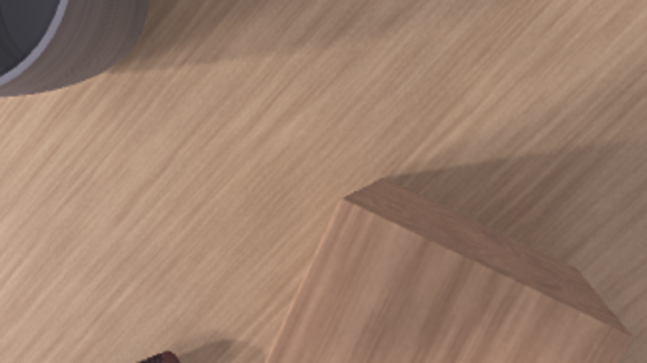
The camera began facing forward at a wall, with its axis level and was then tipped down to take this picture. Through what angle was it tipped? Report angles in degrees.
79
